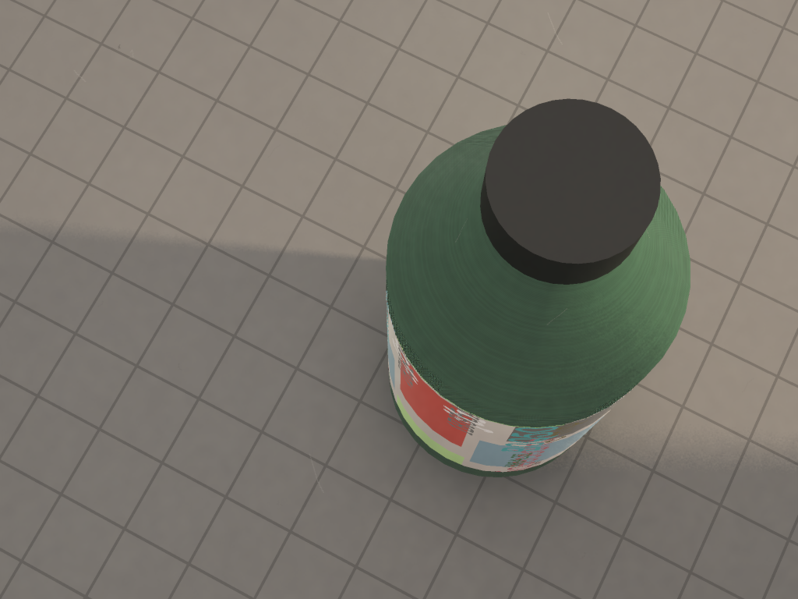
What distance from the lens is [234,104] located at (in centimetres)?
38.3

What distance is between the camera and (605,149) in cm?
20.2

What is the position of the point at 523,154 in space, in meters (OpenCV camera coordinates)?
(0.021, -0.025, 0.202)

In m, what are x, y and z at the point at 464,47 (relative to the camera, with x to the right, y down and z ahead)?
(0.022, -0.083, 0.389)

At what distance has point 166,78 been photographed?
0.39m

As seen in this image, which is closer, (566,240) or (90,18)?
(566,240)

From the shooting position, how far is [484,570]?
0.34 m

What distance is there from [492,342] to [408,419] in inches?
4.25

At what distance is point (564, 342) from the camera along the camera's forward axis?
226 millimetres

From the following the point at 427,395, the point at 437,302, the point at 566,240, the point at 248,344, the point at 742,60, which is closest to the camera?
the point at 566,240

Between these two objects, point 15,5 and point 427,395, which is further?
point 15,5

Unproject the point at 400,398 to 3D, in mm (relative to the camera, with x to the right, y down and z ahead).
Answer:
(1, 27, 323)

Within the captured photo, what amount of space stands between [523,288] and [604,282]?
1.5 cm

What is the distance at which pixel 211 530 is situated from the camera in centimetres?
34.8

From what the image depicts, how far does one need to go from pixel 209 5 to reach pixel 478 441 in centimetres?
18.9

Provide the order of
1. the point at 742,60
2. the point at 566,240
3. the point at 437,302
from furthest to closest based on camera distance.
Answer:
the point at 742,60, the point at 437,302, the point at 566,240

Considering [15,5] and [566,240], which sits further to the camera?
[15,5]

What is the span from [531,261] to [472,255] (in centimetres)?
2.3

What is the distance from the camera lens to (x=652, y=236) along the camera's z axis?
22.8 centimetres

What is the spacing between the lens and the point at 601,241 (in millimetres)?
198

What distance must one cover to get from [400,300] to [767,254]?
0.565 ft

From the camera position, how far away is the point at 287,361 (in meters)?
0.36
